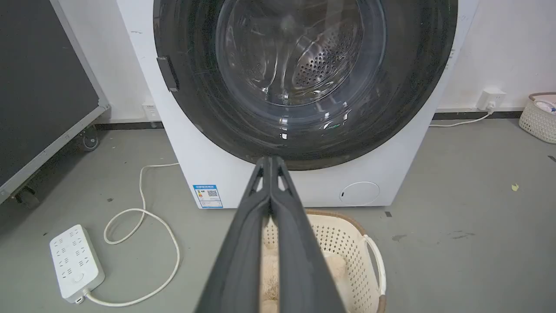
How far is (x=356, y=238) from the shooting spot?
1.553 feet

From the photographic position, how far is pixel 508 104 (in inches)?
39.10

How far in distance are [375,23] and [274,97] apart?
9.37 inches

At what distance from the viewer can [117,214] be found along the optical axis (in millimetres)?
717

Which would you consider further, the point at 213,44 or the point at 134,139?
the point at 134,139

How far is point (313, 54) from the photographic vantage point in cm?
42.2

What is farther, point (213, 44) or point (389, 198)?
point (389, 198)

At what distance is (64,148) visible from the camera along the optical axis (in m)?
1.030

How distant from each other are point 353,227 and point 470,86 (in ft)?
3.263

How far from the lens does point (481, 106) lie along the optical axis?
3.227 ft

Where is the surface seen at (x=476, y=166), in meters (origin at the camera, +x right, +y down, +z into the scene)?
(0.790, 0.060, 0.795)

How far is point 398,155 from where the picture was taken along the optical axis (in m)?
0.521

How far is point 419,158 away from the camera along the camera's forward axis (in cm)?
85.1

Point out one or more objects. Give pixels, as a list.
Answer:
- dark wheeled panel (39, 87)

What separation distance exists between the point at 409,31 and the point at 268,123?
12.07 inches

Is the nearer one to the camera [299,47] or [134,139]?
[299,47]

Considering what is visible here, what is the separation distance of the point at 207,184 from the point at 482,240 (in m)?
0.808

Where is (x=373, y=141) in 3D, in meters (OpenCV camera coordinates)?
(0.206, -0.020, 0.441)
